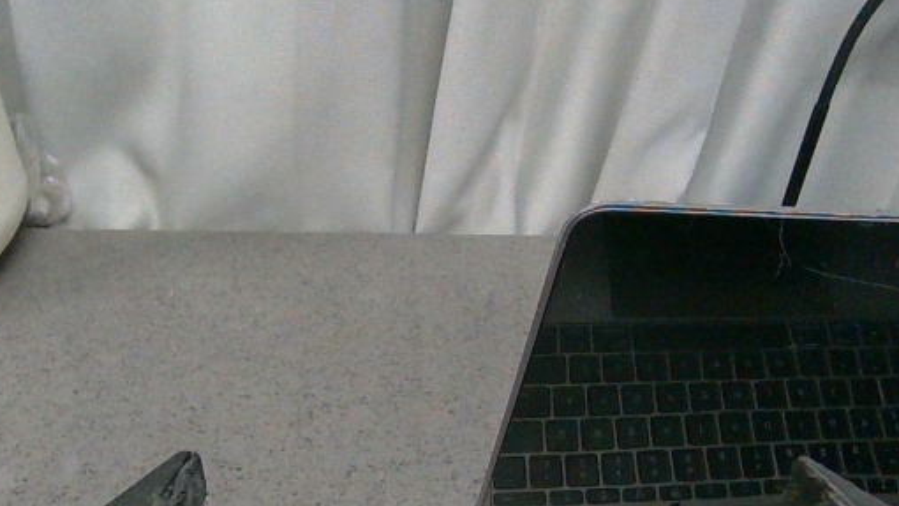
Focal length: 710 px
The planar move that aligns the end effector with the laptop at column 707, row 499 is 4.8 inches right and 6.2 inches down.
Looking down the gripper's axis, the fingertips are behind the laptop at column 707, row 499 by 6.6 inches.
